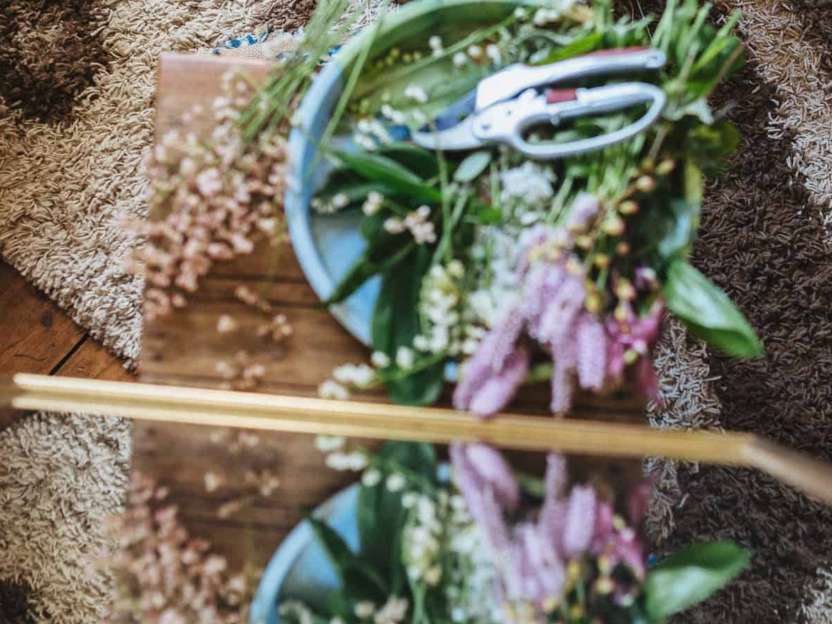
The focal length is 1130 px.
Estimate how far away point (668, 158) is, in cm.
81.7
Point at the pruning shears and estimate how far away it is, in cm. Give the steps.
Location: (549, 104)
Opposite edges: (412, 135), (664, 64)
Size in pixels = sqrt((664 - 412)^2 + (135 - 64)^2) = 262 px
Real size: about 19.1 cm
Depth = focal length * real size / size in pixels = 1130 * 19.1 / 262 = 82.4 cm
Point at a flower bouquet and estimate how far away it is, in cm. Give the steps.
Location: (522, 188)
Opposite edges: (324, 385), (736, 17)
Size in pixels = sqrt((736 - 324)^2 + (385 - 17)^2) = 552 px
Real size: about 40.3 cm
Depth = focal length * real size / size in pixels = 1130 * 40.3 / 552 = 82.5 cm
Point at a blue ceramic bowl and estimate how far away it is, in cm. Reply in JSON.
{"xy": [317, 110], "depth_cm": 85.5}
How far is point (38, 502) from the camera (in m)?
1.185
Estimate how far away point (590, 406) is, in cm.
85.8
